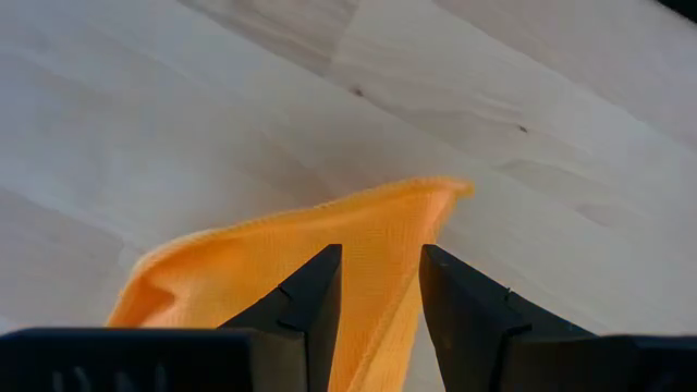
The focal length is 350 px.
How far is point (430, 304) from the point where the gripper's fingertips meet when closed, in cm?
1.9

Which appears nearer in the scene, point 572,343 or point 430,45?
point 572,343

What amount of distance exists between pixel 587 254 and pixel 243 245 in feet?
0.482

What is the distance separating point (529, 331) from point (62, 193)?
168 millimetres

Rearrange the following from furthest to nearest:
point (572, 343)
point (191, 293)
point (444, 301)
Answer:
point (191, 293)
point (444, 301)
point (572, 343)

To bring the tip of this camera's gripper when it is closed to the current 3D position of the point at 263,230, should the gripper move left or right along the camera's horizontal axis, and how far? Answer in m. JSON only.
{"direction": "left", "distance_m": 0.045}

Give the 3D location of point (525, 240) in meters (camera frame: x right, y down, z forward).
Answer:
(0.075, 0.017, 0.151)

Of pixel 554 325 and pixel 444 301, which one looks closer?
pixel 554 325

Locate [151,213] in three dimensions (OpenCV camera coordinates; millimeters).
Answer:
(-81, 6, 142)

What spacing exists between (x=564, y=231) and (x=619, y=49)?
8.1cm

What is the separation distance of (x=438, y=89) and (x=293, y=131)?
0.062 m

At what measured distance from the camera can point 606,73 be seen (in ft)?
0.491

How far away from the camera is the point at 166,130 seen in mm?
140

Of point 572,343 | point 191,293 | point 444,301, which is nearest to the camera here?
point 572,343

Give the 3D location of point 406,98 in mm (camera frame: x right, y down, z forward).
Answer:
(23, -42, 145)

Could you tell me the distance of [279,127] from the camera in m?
0.142

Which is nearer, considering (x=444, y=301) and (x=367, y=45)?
(x=444, y=301)

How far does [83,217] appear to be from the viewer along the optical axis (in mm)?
140

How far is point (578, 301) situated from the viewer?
154mm

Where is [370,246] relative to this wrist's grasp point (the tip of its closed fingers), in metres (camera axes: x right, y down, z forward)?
(-0.002, 0.000, 0.032)

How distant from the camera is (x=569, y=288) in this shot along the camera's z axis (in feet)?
0.503

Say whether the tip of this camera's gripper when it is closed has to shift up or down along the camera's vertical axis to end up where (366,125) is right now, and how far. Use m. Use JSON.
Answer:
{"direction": "up", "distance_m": 0.049}

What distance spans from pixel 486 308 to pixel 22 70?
0.183m

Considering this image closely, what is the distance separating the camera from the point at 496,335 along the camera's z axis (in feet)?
0.211

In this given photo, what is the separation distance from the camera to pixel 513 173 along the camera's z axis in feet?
0.490

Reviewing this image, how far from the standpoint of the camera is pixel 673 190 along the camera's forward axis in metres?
0.154

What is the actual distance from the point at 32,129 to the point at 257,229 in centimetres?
9.7
